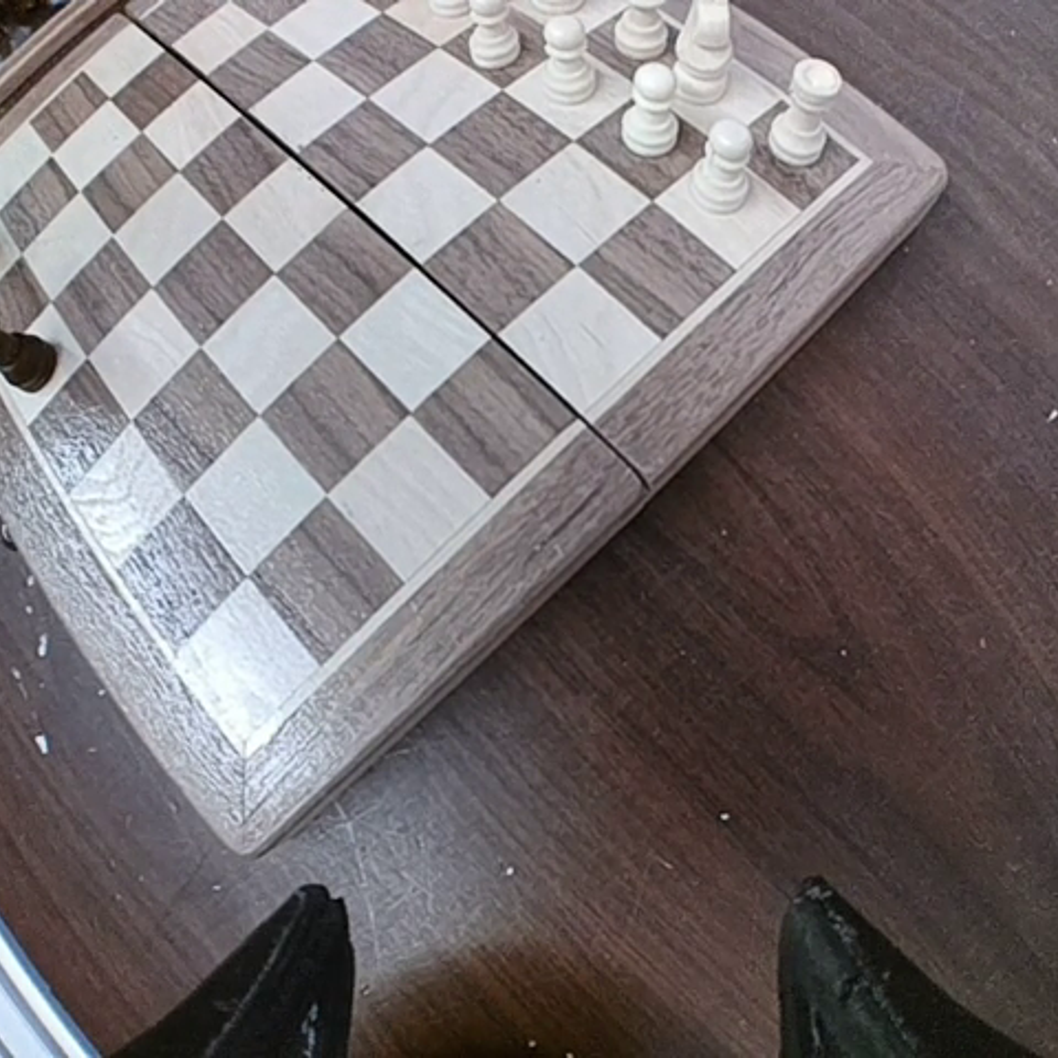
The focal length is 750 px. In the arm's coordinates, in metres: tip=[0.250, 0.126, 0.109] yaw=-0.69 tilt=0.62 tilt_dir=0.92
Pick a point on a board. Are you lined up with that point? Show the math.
Board: at (393, 336)
Spot straight below the gripper: (573, 804)
Offset right in the image: about -0.043 m
Offset up in the image: about 0.121 m
Image right, in the arm's axes = (cos(yaw), sin(yaw)) = (cos(-0.69), sin(-0.69)) = (0.771, -0.637)
Image up, in the arm's axes = (-sin(yaw), cos(yaw)) = (0.637, 0.771)
Move = offset right * image right + offset up * image up = -0.043 * (0.771, -0.637) + 0.121 * (0.637, 0.771) = (0.044, 0.121) m
New position = tip + move = (0.250, 0.126) + (0.044, 0.121) = (0.294, 0.247) m
Length of the move = sqrt(0.044^2 + 0.121^2) = 0.129 m
Lined up (within 0.02 m)? 0.129 >= 0.02, so no
